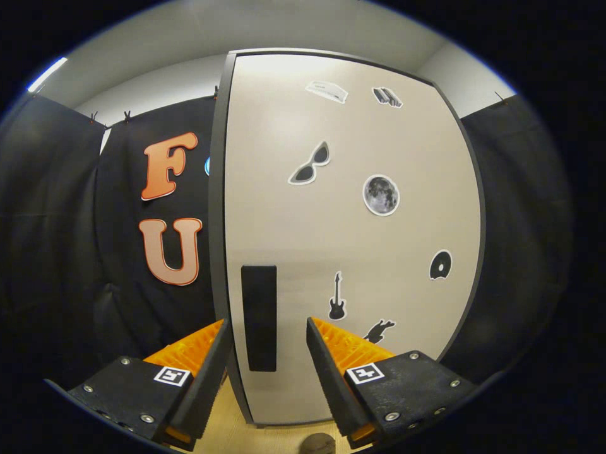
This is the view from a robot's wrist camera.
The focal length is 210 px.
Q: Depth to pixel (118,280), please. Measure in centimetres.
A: 66.0 centimetres.
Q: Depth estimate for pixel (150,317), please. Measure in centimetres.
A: Its depth is about 66.9 centimetres.
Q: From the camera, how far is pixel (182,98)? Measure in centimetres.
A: It's about 77.8 centimetres away.
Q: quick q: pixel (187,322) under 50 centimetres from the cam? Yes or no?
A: no
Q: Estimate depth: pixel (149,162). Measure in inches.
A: Roughly 28.2 inches.
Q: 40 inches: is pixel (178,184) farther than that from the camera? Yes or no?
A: no
